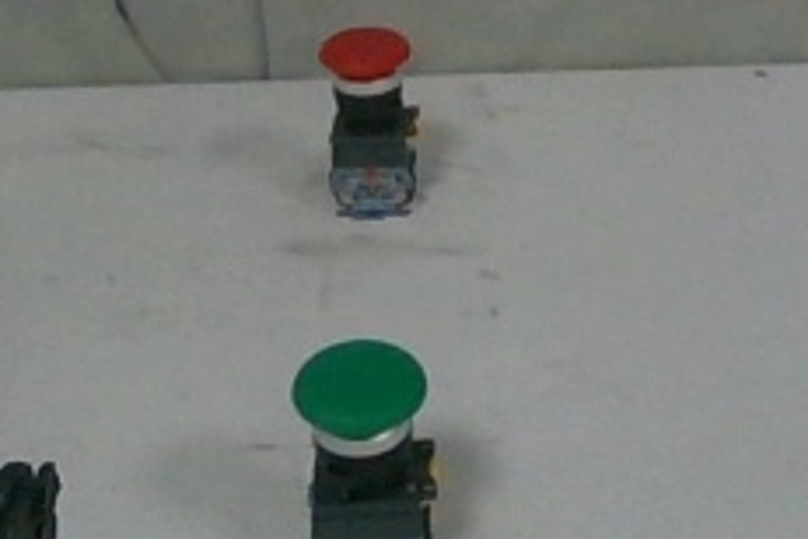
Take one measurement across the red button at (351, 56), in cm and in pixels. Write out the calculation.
Physical size ≈ 3.7 cm
Endpoints: (320, 56), (407, 56)
Size in pixels = 407 − 320 = 87 px
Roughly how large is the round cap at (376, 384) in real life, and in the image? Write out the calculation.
Physical size ≈ 3.6 cm
Endpoints: (314, 428), (414, 358)
Size in pixels = √((414 − 314)² + (428 − 358)²) = 122 px
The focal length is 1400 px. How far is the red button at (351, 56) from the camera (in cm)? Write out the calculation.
Depth = focal length × physical size ÷ size in pixels = 1400 × 3.7 ÷ 87 = 59.5 cm
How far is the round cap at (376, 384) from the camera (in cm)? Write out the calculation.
Depth = focal length × physical size ÷ size in pixels = 1400 × 3.6 ÷ 122 = 41.3 cm
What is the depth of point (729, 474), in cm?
46.6
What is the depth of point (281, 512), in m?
0.456
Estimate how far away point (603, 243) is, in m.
0.584
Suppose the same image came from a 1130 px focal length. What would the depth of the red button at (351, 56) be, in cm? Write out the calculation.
Depth = focal length × physical size ÷ size in pixels = 1130 × 3.7 ÷ 87 = 48.1 cm
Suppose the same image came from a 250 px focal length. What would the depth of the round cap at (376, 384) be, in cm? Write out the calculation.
Depth = focal length × physical size ÷ size in pixels = 250 × 3.6 ÷ 122 = 7.4 cm
